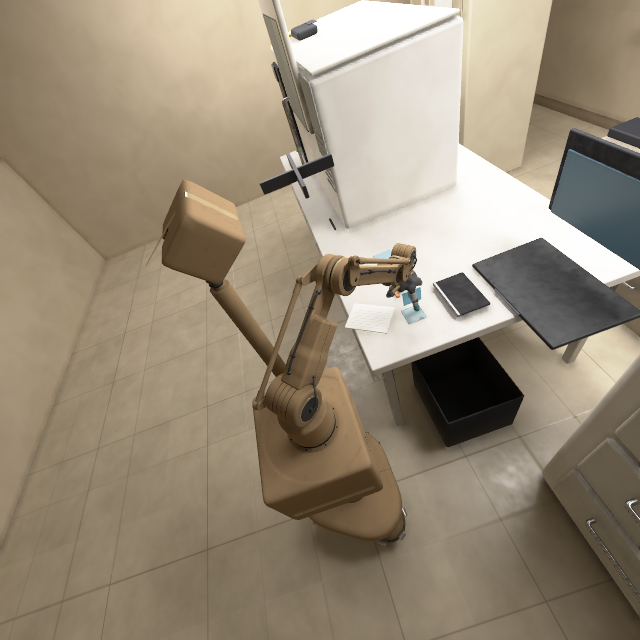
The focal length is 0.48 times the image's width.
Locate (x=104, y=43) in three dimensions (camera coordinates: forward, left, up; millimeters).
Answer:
(2942, 1966, 2522)

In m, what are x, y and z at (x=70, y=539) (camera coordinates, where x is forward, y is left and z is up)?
(2.042, 1.580, -1.390)

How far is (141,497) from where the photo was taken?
2.085 metres

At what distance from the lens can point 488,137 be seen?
2825 millimetres

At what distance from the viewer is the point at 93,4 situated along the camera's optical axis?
276.3 centimetres

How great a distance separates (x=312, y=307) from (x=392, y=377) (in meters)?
0.780

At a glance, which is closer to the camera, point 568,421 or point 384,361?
point 384,361

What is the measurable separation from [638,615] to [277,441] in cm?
154.3

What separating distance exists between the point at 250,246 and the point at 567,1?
12.624 feet

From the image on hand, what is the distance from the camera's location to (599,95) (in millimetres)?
3089

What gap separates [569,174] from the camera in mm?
1184

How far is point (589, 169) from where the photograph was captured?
110.1 cm

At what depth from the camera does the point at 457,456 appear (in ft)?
5.661

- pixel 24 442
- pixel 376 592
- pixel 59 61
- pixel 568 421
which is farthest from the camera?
pixel 59 61

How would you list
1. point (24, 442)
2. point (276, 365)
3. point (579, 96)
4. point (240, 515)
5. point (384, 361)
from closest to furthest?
point (276, 365)
point (384, 361)
point (240, 515)
point (24, 442)
point (579, 96)

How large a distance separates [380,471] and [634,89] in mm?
3858

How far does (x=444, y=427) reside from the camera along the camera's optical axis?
1613 mm

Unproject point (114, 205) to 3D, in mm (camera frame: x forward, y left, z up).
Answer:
(3921, 2499, 1392)

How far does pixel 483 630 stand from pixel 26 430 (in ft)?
10.776

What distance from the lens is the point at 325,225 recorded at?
81.20 inches

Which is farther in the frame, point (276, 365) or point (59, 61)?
point (59, 61)

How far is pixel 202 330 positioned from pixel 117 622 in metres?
1.942

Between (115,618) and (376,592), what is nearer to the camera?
(376,592)
